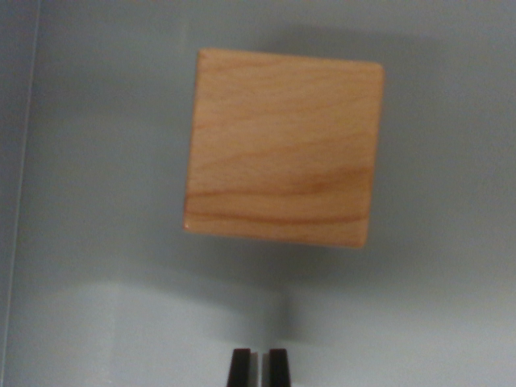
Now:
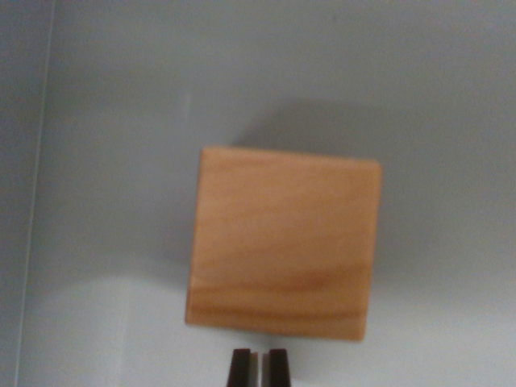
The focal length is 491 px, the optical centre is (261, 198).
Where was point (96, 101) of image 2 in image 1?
[93, 28]
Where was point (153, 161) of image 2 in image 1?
[151, 90]
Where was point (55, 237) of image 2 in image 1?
[51, 167]
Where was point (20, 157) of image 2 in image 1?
[16, 83]
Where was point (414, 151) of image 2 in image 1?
[416, 78]
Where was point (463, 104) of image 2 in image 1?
[465, 31]
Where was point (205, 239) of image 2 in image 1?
[202, 143]
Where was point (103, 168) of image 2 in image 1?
[100, 97]
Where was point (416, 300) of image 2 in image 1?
[418, 231]
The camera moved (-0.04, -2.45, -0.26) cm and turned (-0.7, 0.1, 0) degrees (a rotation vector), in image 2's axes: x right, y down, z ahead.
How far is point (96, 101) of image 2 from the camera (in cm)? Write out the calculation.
In image 1: (93, 28)
Lens distortion: small
With the camera's turn undone = (93, 28) rotated by (0.7, -0.1, 0) degrees = (91, 21)
Parallax in y = 21 − 101 = -80 px
Pixels from centre = 21 − 198 = -177 px
Depth = (focal length × move down − pixels from centre × move ahead) / parallax = (491 × (-2.45) − (-177) × (-0.26)) / (-80) = (-1202.95 − 46.02) / (-80) = -1248.97 / (-80) = 15.6 cm
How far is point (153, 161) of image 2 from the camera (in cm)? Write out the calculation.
In image 1: (151, 90)
Lens distortion: small
With the camera's turn undone = (151, 90) rotated by (0.7, -0.1, 0) degrees = (150, 84)
Parallax in y = 84 − 161 = -77 px
Pixels from centre = 84 − 198 = -114 px
Depth = (focal length × move down − pixels from centre × move ahead) / parallax = (491 × (-2.45) − (-114) × (-0.26)) / (-77) = (-1202.95 − 29.64) / (-77) = -1232.59 / (-77) = 16.0 cm
